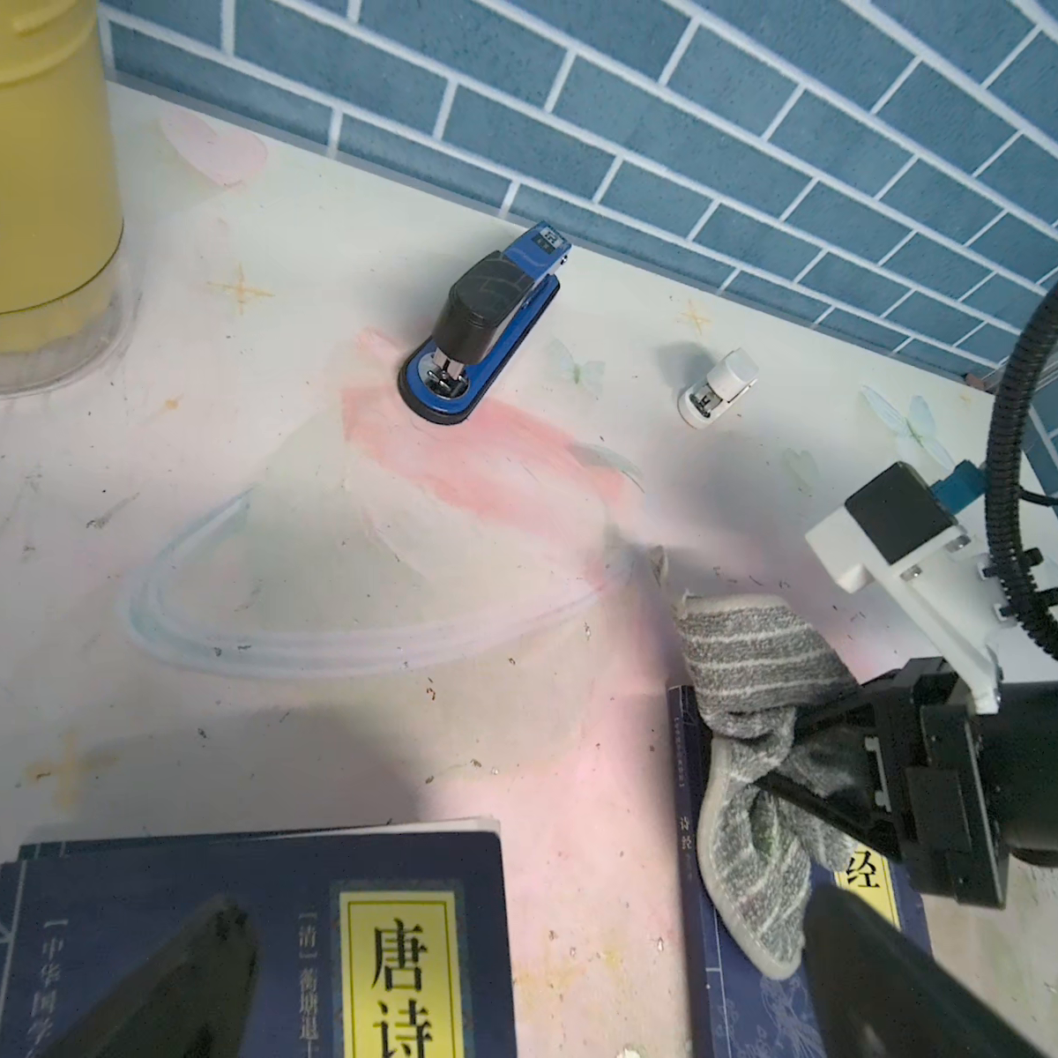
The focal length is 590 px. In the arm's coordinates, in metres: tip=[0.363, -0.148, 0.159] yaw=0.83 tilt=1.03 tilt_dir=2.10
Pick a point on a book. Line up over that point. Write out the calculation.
Book: at (315, 942)
Spot straight below the gripper: (402, 903)
Offset right in the image ~ -0.020 m
Offset up in the image ~ -0.009 m
Image right, in the arm's axes = (cos(yaw), sin(yaw)) = (cos(0.83), sin(0.83)) = (0.675, 0.738)
Image up, in the arm's axes = (-sin(yaw), cos(yaw)) = (-0.738, 0.675)
Move = offset right * image right + offset up * image up = -0.020 * (0.675, 0.738) + (-0.009) * (-0.738, 0.675) = (-0.007, -0.021) m
Goal = tip + move = (0.363, -0.148) + (-0.007, -0.021) = (0.356, -0.169) m
Distance to move = sqrt((-0.007)**2 + (-0.021)**2) = 0.022 m
Lined up to begin with (within 0.02 m)? 0.022 >= 0.02, so no
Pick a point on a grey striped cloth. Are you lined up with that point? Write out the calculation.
Grey striped cloth: at (762, 663)
Spot straight below the gripper: (402, 903)
Offset right in the image ~ 0.153 m
Offset up in the image ~ 0.084 m
Image right, in the arm's axes = (cos(yaw), sin(yaw)) = (cos(0.83), sin(0.83)) = (0.675, 0.738)
Image up, in the arm's axes = (-sin(yaw), cos(yaw)) = (-0.738, 0.675)
Move = offset right * image right + offset up * image up = 0.153 * (0.675, 0.738) + 0.084 * (-0.738, 0.675) = (0.041, 0.170) m
Goal = tip + move = (0.363, -0.148) + (0.041, 0.170) = (0.404, 0.022) m
Distance to move = sqrt(0.041**2 + 0.170**2) = 0.175 m
Lined up (within 0.02 m)? 0.175 >= 0.02, so no
